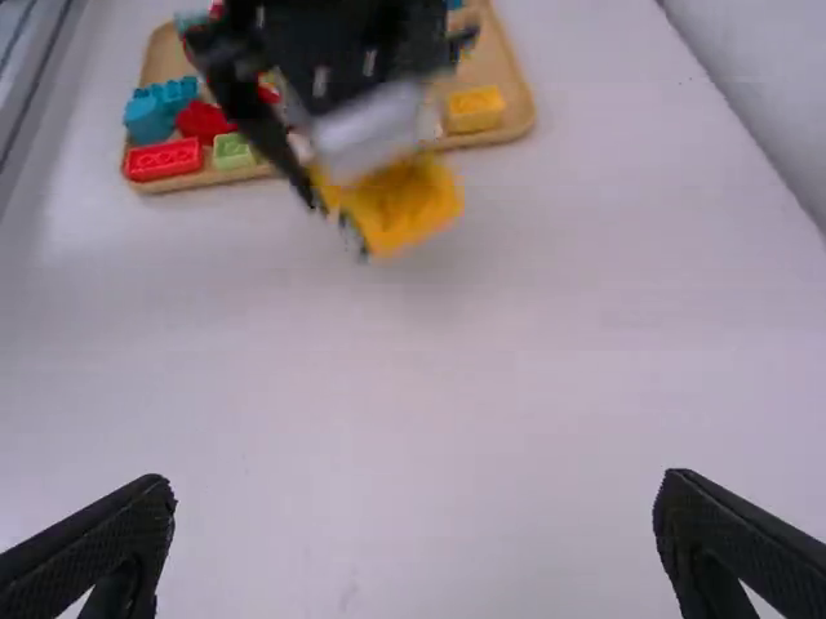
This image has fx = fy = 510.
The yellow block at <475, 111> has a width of 5.5 cm.
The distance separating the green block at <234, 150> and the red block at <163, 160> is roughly 6.8 cm.
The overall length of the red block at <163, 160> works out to 7.0 cm.
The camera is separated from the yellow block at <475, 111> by 44.0 cm.
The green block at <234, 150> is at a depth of 43.7 cm.
